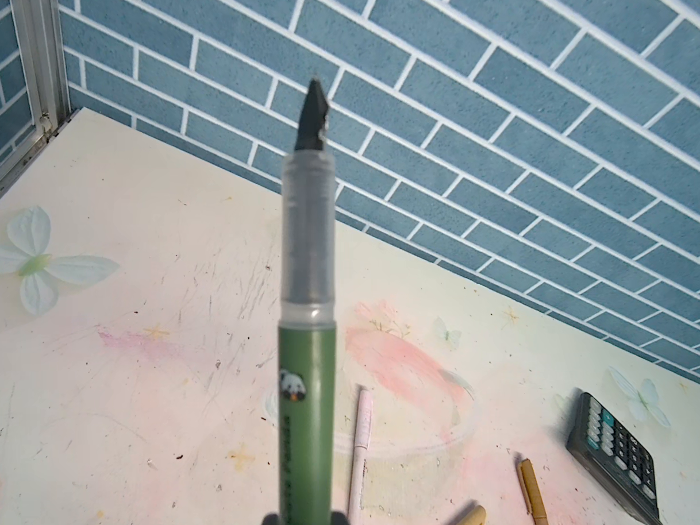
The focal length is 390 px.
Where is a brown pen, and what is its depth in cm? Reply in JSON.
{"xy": [529, 483], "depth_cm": 43.8}
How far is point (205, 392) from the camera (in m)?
0.363
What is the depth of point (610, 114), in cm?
40.6
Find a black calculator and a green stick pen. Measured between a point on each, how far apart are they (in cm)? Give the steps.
Black calculator: at (602, 445), depth ≈ 49.3 cm
Green stick pen: at (307, 325), depth ≈ 7.4 cm
Gap in the image plane ≈ 41.6 cm
Depth gap = 49.3 − 7.4 = 41.9 cm
Distance = √(gap in the image plane² + depth gap²) = √(41.6² + 41.9²) = 59.0 cm
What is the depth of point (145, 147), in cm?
48.8
